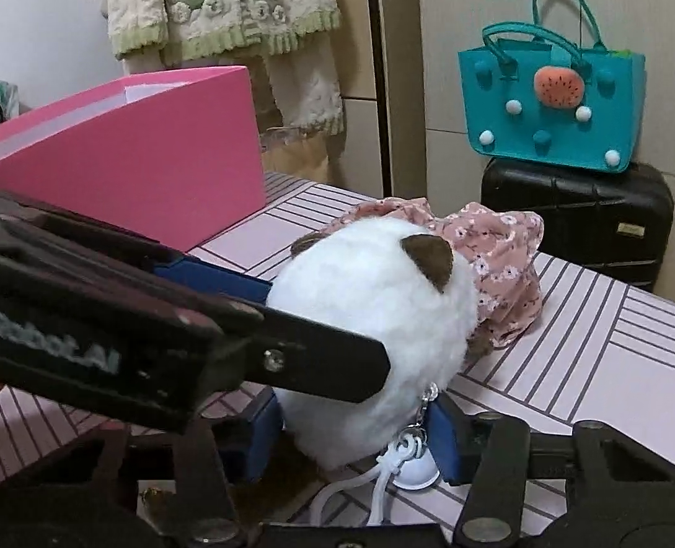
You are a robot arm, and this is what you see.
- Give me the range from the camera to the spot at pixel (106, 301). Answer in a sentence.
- From the lens, the spot at pixel (106, 301) is about 2.4 inches away.
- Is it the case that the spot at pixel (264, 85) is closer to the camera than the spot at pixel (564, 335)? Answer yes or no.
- No.
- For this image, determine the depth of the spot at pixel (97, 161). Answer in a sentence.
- From the viewpoint of this photo, the spot at pixel (97, 161) is 9.2 inches away.
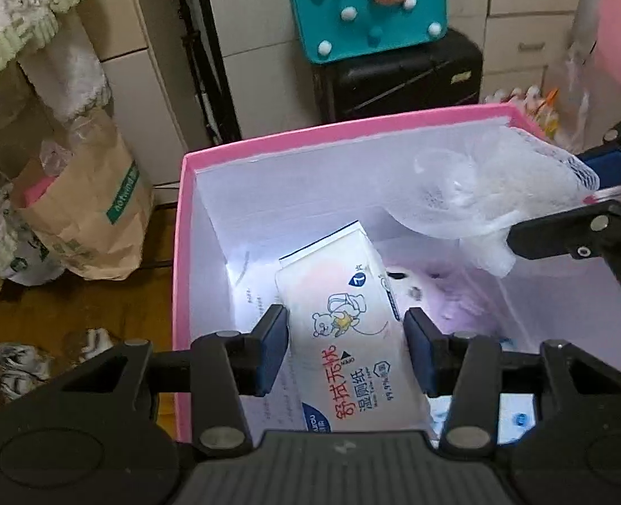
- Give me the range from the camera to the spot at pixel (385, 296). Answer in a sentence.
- From the lens, the spot at pixel (385, 296) is about 5.9 inches away.
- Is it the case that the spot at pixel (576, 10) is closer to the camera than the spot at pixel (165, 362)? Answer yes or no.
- No.
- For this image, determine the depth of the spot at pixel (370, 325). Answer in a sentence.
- From the viewpoint of this photo, the spot at pixel (370, 325) is 5.8 inches away.
